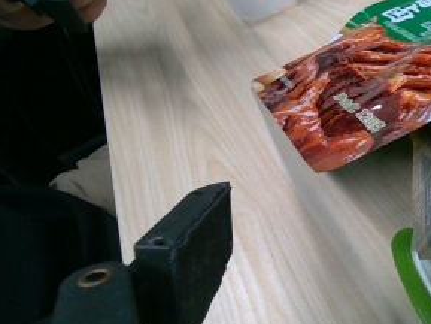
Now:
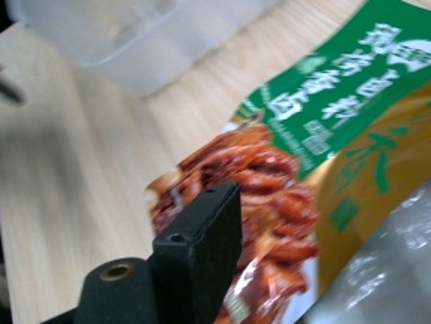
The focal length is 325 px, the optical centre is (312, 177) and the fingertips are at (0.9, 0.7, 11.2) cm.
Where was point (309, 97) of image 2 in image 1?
[421, 10]
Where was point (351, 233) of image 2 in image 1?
out of view
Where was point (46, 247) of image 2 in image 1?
[148, 123]
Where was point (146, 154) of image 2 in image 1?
[251, 59]
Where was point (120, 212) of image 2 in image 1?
[223, 100]
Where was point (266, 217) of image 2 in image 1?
[392, 70]
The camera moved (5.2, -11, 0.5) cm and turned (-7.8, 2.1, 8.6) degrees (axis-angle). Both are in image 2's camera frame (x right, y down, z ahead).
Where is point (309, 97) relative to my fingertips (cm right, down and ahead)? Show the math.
In image 1: (421, 10)
Lens distortion: small
Without the rotation = (421, 10) rotated by (7.8, -2.1, -8.6) degrees = (385, -63)
Parallax in y = -63 - 97 = -160 px
Pixels from centre = -63 - 177 = -240 px
Depth = (focal length * move down - pixels from centre * move ahead) / parallax = (325 * (-11) - (-240) * 0.5) / (-160) = (-3575 - (-120)) / (-160) = -3455 / (-160) = 21.6 cm
Right of the camera = (x - centre x) * depth / focal length = (309 - 312) * 21.6 / 325 = -0.2 cm
Down from the camera = (y - centre y) * depth / focal length = (97 - 177) * 21.6 / 325 = -5.3 cm
Offset = (right, down, depth) - fingertips = (-0.2, -5.3, 21.6) - (0.9, 0.7, 11.2) = (-1.1, -6.0, 10.4) cm
Would closing now pinch that exact spot? no
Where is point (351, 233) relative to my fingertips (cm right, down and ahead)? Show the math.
In image 1: out of view, so can't triangulate
Estimated depth ~ 14.0 cm
Right of the camera = (x - centre x) * depth / focal length = (351 - 312) * 14.0 / 325 = 1.7 cm
Down from the camera = (y - centre y) * depth / focal length = (233 - 177) * 14.0 / 325 = 2.4 cm
Offset = (right, down, depth) - fingertips = (1.7, 2.4, 14.0) - (0.9, 0.7, 11.2) = (0.8, 1.7, 2.8) cm
Would closing now pinch that exact spot? no
